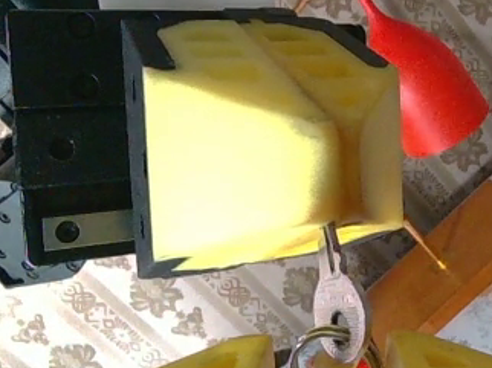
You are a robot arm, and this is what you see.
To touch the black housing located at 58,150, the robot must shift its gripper 6.7 centimeters to the left, 0.4 centimeters up and 6.6 centimeters forward.
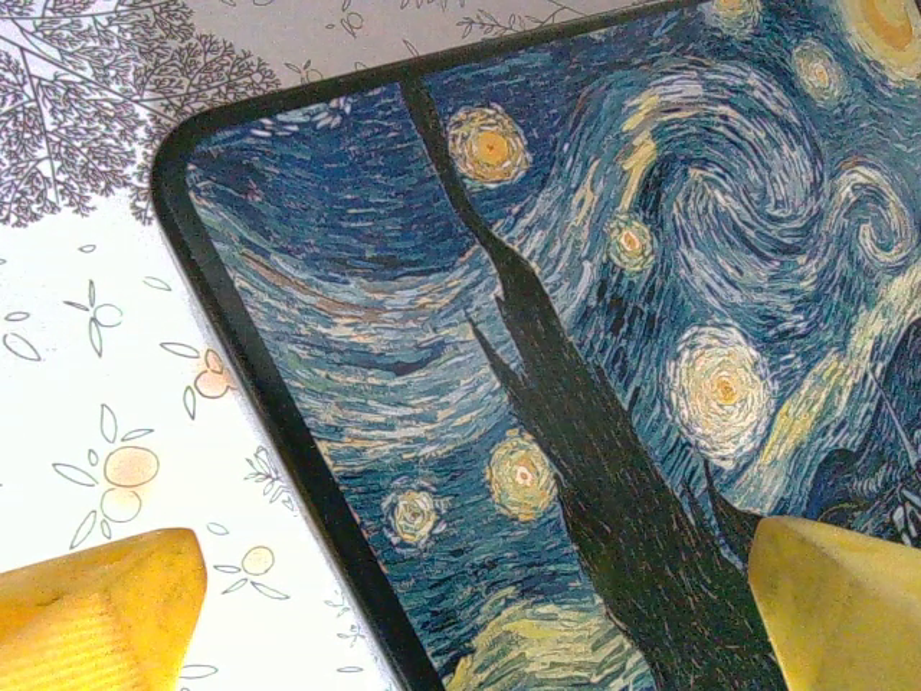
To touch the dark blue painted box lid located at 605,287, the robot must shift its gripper 2.7 centimeters to the right, 3.2 centimeters up and 4.1 centimeters forward.
